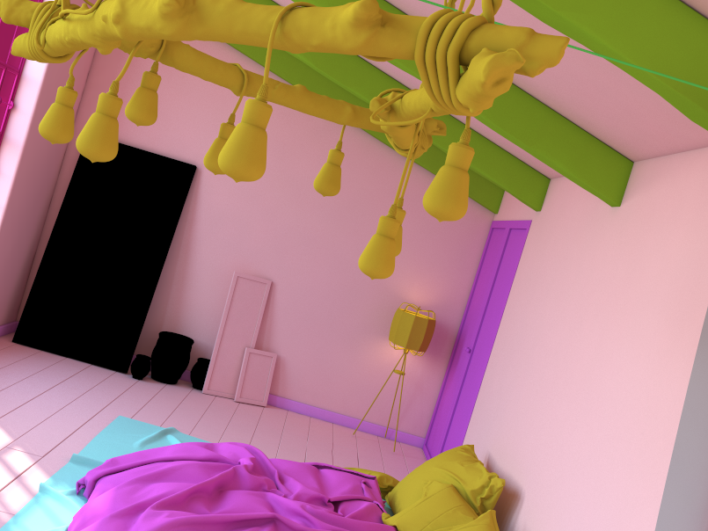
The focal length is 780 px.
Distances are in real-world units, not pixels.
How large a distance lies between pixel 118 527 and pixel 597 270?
305 centimetres

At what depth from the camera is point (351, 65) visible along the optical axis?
6360 millimetres

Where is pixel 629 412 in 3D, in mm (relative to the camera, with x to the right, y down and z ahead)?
(1321, 707, 3698)

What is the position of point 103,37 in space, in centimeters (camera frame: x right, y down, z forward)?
(-65, -59, 204)

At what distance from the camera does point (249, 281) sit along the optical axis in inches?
323

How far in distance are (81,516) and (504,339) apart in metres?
3.53

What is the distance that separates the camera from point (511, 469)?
5220 millimetres

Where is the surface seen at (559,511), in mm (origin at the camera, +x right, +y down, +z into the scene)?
(1113, 1329, 4186)

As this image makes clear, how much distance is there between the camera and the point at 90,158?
1992 millimetres

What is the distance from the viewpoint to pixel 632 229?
4333 mm

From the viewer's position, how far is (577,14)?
2.59m

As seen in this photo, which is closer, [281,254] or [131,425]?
[131,425]

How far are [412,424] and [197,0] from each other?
7149mm

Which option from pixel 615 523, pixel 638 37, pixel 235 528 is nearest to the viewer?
pixel 638 37

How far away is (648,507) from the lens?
3.25 meters

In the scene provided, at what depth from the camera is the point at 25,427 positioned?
570 centimetres

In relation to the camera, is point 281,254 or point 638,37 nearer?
point 638,37

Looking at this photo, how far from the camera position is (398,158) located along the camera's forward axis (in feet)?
27.1

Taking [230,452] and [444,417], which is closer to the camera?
[230,452]

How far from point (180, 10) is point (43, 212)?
6974 millimetres

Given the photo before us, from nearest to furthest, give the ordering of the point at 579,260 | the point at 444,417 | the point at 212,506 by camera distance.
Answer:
the point at 212,506 → the point at 579,260 → the point at 444,417

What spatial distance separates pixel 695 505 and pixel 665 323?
1.31 metres

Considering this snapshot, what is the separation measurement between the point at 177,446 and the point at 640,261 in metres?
3.11
